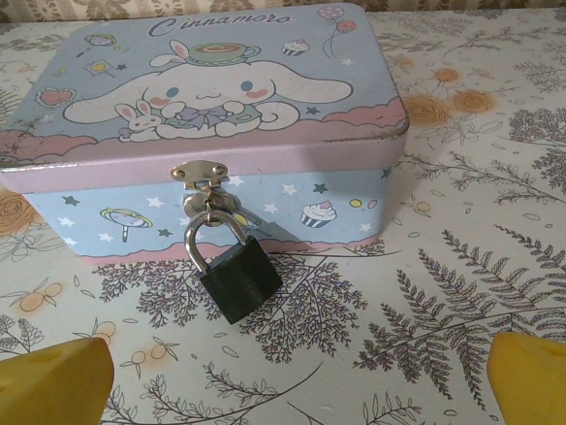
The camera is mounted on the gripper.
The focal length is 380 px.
depth reading for the pale blue box at (x=205, y=105) - 16.8 centimetres
camera depth of the metal clasp at (x=198, y=176) - 15.6 centimetres
the padlock at (x=236, y=275) distance to camera - 17.1 centimetres
the spot at (x=91, y=179) depth (from camera) - 15.6 centimetres
the spot at (x=295, y=177) depth estimate - 16.0 centimetres
